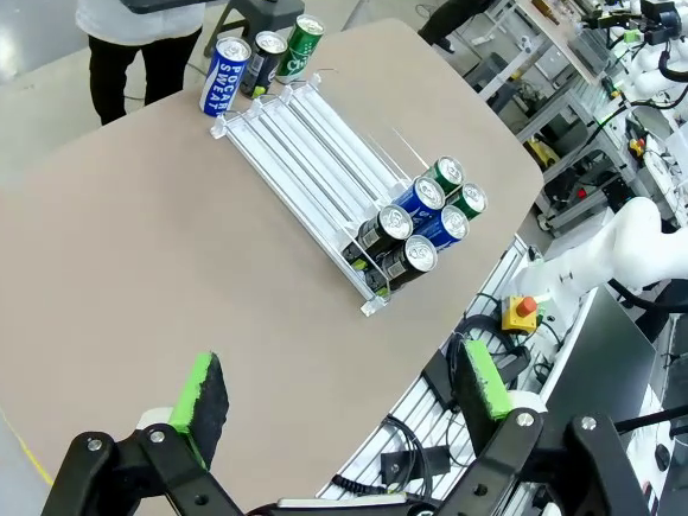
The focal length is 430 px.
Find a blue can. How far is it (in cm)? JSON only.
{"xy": [422, 201], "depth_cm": 58.3}
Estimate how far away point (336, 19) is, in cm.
237.8
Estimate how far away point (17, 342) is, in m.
0.431
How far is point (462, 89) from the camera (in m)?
1.014
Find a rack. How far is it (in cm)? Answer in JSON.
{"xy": [330, 172], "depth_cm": 71.4}
